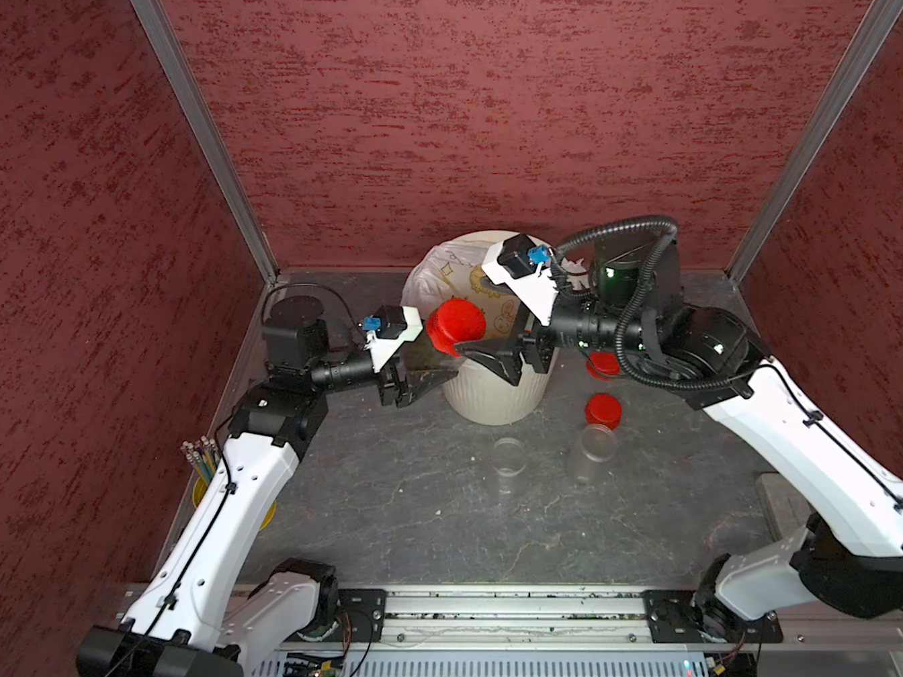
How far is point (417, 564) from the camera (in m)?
0.810
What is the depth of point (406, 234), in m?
1.178
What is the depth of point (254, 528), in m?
0.469
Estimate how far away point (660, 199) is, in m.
1.098
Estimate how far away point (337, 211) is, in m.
1.131
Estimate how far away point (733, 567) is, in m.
0.638
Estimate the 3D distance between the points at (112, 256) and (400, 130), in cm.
53.9
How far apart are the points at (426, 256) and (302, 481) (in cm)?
47.2
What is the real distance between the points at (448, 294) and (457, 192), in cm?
32.7
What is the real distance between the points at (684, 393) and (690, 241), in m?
0.872
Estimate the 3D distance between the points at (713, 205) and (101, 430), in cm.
123.3
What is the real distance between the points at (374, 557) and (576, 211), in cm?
82.0
